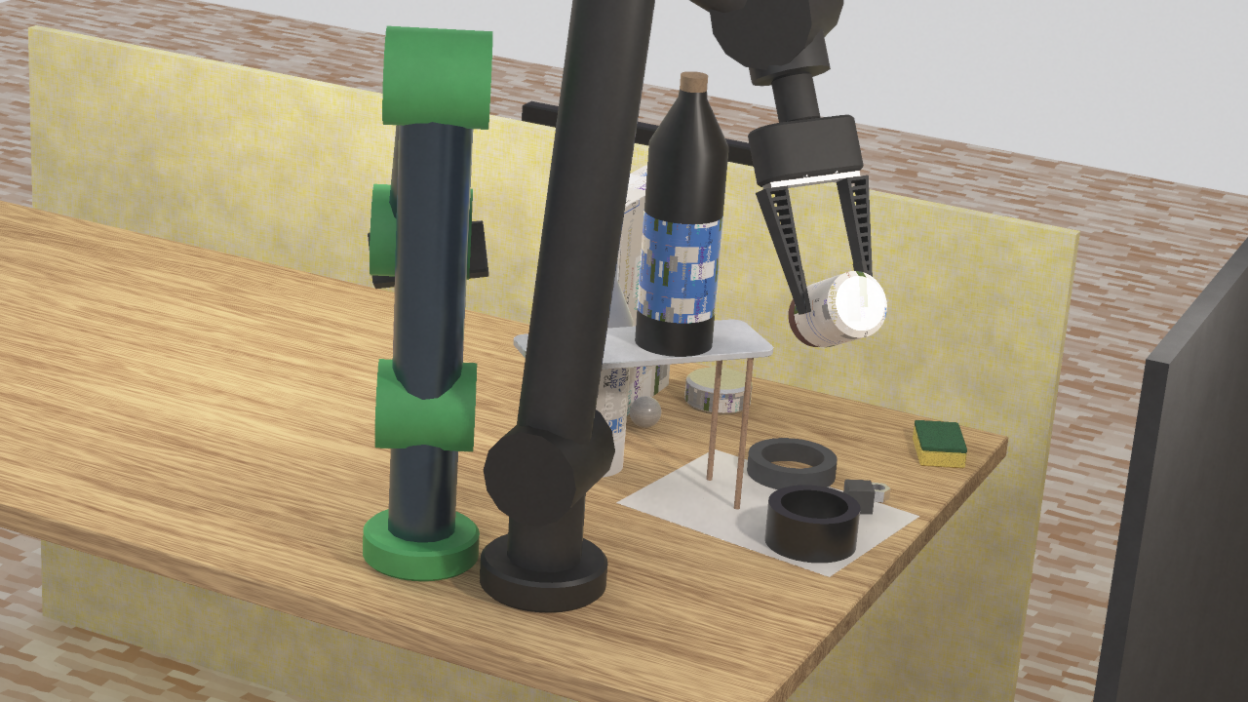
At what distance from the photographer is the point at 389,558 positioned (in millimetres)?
2520

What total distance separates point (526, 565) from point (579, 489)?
11.4cm

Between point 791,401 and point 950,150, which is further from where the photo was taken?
point 950,150

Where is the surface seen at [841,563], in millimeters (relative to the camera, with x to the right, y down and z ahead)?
(242, 236, 2635)

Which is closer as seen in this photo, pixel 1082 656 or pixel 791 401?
pixel 791 401

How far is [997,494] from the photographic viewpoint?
3.231 metres

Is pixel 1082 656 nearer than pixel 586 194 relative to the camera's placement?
No

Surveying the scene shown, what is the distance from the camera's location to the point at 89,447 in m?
2.796

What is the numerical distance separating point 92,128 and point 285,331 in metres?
0.734

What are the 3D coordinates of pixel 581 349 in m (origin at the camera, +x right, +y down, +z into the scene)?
(-0.043, -0.001, 2.398)

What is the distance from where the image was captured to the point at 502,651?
2.393 m

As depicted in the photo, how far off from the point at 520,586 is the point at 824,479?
0.500 m

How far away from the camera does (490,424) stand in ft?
9.642

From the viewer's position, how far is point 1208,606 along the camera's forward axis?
248.4 centimetres

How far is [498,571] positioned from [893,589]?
1009 millimetres

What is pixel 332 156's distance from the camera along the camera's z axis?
354.6cm

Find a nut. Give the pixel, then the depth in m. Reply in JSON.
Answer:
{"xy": [881, 492], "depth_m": 2.790}

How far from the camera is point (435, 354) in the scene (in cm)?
244.5
